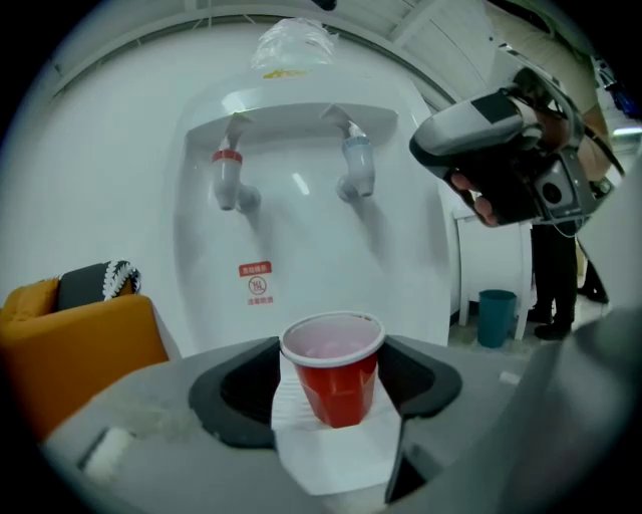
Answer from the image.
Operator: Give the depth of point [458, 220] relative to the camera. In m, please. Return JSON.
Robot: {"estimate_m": 0.833}
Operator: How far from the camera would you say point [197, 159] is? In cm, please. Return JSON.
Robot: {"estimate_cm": 37.1}
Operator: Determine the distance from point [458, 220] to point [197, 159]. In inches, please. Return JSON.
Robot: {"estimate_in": 57.3}
